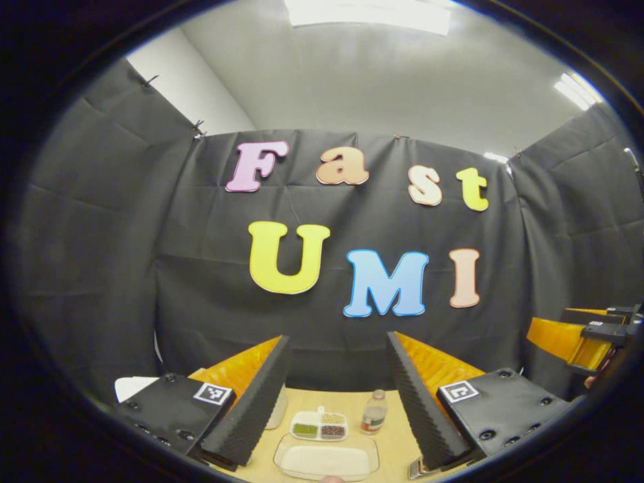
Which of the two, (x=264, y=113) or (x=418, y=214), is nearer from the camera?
(x=418, y=214)

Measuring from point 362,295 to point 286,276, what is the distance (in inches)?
13.11

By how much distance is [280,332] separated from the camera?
842 mm

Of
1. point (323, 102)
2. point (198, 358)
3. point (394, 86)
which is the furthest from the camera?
point (323, 102)

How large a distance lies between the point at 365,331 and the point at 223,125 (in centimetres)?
247.1

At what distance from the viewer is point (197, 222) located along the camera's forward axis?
945 mm

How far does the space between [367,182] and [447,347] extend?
954 mm

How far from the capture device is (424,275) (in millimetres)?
843

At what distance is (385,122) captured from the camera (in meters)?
2.186

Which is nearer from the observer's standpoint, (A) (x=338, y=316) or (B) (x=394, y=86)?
(A) (x=338, y=316)

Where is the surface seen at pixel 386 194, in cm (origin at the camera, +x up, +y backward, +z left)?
(25.1, -93.8, -29.4)

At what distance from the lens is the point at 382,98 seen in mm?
1828

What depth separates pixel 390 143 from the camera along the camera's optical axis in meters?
0.996

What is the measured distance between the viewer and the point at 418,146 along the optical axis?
985 mm

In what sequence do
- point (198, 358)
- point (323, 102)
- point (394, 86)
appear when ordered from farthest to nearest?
point (323, 102) → point (394, 86) → point (198, 358)

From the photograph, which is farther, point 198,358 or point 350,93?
point 350,93

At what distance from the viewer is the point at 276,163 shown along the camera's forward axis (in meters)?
1.023

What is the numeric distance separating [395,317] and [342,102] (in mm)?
2519

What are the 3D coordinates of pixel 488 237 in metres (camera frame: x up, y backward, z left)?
(0.029, -0.815, -0.813)

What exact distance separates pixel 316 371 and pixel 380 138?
138.2 centimetres

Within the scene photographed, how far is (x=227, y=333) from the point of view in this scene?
828mm

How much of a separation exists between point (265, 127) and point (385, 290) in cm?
289.4

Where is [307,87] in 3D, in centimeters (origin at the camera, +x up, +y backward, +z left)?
(196.3, -180.5, 20.3)
